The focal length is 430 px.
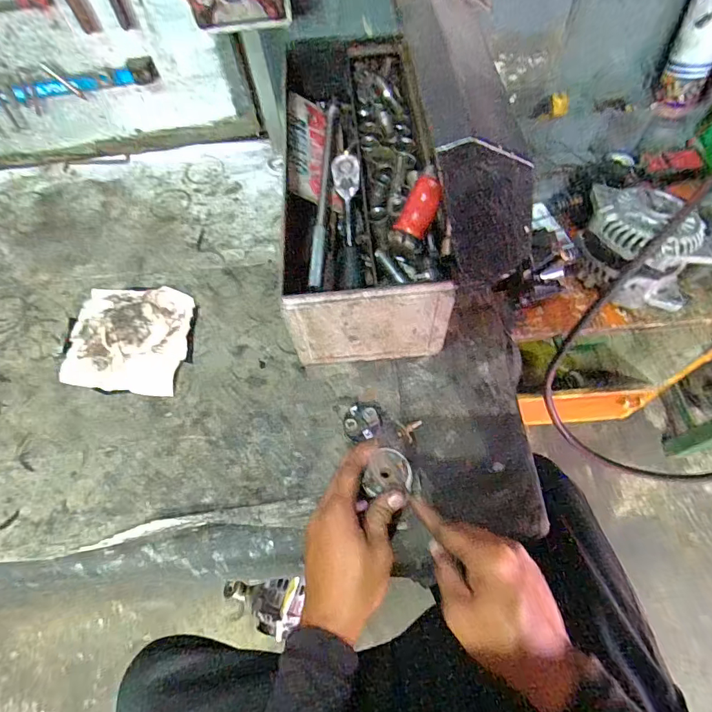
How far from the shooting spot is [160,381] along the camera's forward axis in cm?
57.6

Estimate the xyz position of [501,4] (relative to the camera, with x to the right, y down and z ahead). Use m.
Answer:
(0.237, -0.573, 0.699)

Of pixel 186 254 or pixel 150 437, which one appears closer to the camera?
pixel 150 437

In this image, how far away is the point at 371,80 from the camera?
658 mm

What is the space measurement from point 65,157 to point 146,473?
640 millimetres

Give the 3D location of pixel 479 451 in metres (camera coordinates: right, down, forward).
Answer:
(0.146, 0.113, 0.507)

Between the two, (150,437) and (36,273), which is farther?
(36,273)

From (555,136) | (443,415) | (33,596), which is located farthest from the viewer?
(33,596)

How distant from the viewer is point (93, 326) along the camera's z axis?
616mm

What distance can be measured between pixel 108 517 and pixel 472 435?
1.452 feet

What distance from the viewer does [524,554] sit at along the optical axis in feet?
1.083

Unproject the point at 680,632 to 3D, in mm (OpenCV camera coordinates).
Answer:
(677, 576, 894)

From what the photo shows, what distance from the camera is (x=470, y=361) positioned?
1.833ft

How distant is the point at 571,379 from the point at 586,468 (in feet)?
0.718

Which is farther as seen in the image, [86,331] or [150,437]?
[86,331]

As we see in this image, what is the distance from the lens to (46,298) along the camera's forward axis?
0.659 metres

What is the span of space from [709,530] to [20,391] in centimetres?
136.0

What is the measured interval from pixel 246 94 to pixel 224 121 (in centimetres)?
7.3

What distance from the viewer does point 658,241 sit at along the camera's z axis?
551 millimetres

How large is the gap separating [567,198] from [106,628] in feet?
4.241

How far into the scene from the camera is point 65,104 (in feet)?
2.337

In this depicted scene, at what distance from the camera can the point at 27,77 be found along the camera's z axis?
2.180ft

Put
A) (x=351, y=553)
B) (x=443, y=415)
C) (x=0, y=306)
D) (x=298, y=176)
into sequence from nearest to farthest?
1. (x=351, y=553)
2. (x=443, y=415)
3. (x=298, y=176)
4. (x=0, y=306)
